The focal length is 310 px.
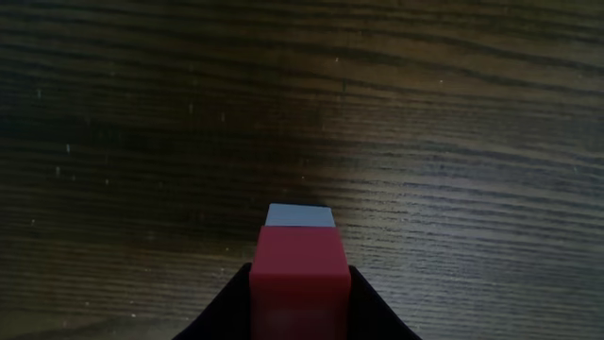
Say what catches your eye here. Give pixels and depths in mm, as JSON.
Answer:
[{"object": "red cube", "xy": [301, 269], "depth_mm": 82}]

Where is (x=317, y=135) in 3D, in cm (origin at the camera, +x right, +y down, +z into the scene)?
(0.9, -1.4, 12.4)

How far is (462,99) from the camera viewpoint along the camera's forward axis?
0.396ft

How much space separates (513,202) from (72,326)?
20.9 cm

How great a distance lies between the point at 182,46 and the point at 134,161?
1.98 inches

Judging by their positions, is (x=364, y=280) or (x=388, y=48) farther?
(x=388, y=48)

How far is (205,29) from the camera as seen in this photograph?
11.5cm

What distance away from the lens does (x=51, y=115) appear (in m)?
0.122

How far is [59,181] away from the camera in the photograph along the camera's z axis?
128 millimetres

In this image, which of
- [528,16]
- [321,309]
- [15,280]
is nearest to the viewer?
[321,309]

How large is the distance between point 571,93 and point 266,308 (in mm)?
140

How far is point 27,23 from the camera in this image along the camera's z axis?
11.5cm

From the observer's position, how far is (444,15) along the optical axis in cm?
11.4

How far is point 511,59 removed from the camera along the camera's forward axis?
11.7cm

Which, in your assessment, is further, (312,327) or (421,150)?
(421,150)

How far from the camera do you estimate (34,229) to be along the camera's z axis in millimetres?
133

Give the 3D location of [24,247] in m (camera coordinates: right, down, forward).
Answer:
(-0.121, 0.034, 0.135)

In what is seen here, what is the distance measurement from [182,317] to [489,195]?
0.149 meters
